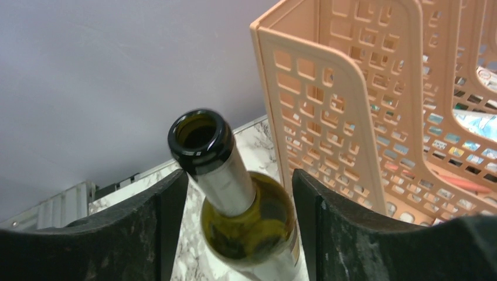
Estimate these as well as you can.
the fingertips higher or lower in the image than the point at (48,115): lower
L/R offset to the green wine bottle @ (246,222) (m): 0.003 to the right
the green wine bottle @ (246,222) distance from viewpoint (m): 0.160
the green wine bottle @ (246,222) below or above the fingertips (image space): below
